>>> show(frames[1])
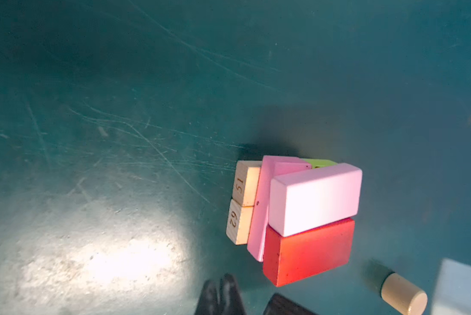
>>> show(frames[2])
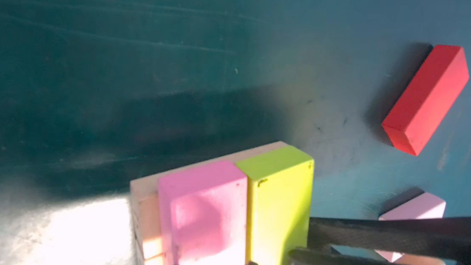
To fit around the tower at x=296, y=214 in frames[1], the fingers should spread 7.9 centimetres.
